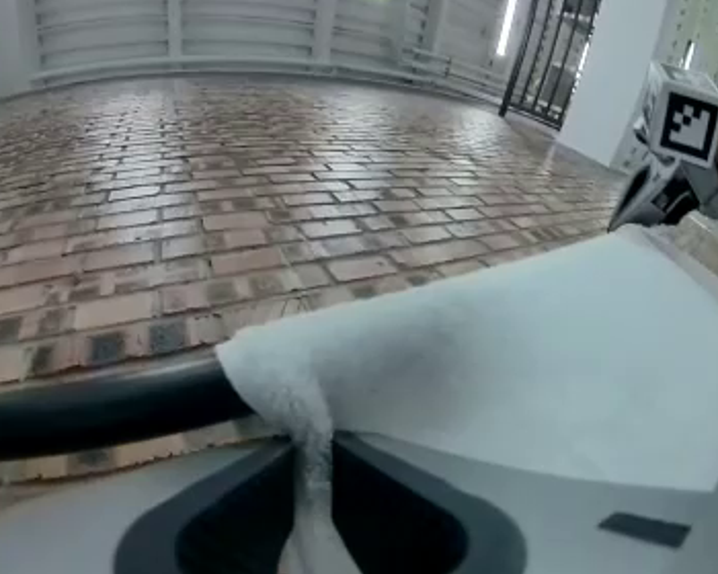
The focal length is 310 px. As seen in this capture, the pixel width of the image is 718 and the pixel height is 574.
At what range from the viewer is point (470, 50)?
14.285 feet

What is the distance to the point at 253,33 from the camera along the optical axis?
3.002 m

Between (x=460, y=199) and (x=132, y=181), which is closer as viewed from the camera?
(x=132, y=181)

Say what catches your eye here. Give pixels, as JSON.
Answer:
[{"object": "rail", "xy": [7, 419]}, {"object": "cloth", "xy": [581, 353]}]

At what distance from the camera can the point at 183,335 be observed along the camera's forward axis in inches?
12.68

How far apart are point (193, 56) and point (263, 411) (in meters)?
4.159

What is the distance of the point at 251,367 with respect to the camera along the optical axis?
0.102 m

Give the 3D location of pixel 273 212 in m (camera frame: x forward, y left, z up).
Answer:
(0.571, 0.163, 0.146)

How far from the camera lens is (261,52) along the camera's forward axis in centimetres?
319.6

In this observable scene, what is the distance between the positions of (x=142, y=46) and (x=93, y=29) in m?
0.602

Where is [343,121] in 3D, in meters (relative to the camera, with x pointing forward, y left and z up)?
(1.302, 0.055, 0.751)

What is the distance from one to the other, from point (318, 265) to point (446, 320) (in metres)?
0.358

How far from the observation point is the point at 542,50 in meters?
2.789

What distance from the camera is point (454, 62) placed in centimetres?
431.5

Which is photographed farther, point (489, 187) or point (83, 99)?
point (83, 99)

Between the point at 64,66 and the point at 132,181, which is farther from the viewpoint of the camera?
the point at 64,66

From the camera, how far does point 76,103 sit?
3.875 feet

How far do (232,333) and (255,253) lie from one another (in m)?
0.164
